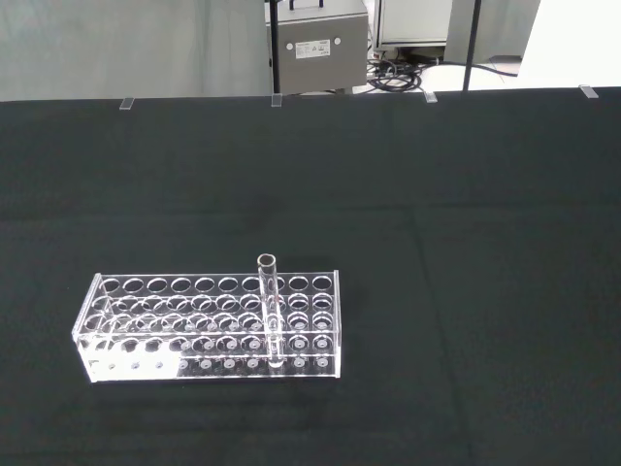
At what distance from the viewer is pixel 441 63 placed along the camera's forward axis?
2.858 meters

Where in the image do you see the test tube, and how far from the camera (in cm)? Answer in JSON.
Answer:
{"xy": [269, 309], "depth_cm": 54.6}

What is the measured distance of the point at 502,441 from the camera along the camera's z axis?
21.39 inches

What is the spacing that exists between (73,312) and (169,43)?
0.948m

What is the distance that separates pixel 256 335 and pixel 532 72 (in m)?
1.451

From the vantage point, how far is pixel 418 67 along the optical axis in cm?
285.5

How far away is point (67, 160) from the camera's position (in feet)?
2.959

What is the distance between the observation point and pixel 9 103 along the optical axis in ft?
3.423

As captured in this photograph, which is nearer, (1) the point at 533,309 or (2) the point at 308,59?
(1) the point at 533,309

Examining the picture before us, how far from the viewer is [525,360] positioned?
0.612 meters

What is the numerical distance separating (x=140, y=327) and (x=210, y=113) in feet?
1.674

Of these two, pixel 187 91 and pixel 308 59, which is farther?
pixel 308 59

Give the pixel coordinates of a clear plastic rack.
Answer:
[209, 327]

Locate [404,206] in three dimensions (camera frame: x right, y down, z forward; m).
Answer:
(0.124, -0.038, 0.811)

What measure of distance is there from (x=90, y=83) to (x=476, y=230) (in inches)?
36.93

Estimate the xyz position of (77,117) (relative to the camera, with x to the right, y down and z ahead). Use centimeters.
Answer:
(-39.6, -19.5, 100.3)

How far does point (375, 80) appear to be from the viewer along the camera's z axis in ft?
9.072

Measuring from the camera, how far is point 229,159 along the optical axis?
2.962 ft

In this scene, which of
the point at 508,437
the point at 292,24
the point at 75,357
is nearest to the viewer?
the point at 508,437
